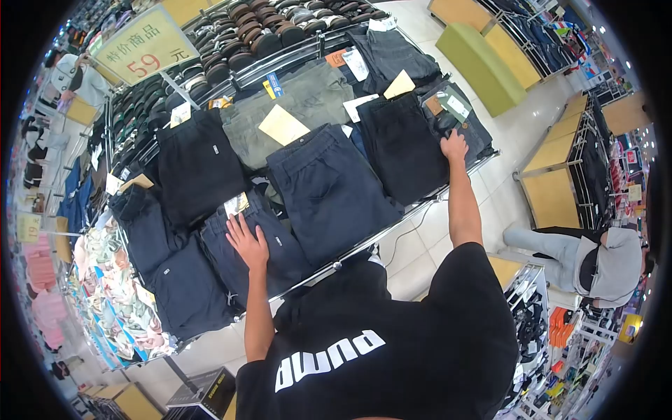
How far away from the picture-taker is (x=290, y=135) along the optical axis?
55.2cm

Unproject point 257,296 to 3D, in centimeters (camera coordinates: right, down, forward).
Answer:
(-19.2, 21.2, 47.3)

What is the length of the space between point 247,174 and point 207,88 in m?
0.380

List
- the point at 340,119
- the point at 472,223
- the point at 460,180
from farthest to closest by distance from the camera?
1. the point at 340,119
2. the point at 460,180
3. the point at 472,223

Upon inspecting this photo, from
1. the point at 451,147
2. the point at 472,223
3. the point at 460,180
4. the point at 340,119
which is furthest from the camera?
the point at 340,119

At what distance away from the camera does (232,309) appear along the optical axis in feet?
1.861

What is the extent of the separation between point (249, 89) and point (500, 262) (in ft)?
6.739

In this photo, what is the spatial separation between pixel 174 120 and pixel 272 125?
35.9 centimetres

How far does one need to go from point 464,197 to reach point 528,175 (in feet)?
5.959

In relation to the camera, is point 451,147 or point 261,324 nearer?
point 261,324

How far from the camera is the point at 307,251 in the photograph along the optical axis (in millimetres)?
604

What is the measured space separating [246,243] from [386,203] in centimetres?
42.2

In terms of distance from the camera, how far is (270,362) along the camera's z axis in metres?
0.291

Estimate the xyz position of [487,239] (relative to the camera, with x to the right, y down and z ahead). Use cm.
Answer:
(128.9, 24.7, 148.3)

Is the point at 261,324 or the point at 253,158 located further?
the point at 253,158

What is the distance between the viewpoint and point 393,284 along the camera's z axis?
146.8 cm

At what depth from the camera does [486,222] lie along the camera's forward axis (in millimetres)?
1467

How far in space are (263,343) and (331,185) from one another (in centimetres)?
43.9

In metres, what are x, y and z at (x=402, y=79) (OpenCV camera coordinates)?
(0.211, -0.412, 0.561)

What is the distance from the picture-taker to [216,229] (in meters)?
0.560

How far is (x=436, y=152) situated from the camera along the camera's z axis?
637mm

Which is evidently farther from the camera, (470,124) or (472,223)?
(470,124)

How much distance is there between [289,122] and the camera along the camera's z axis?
0.522 m
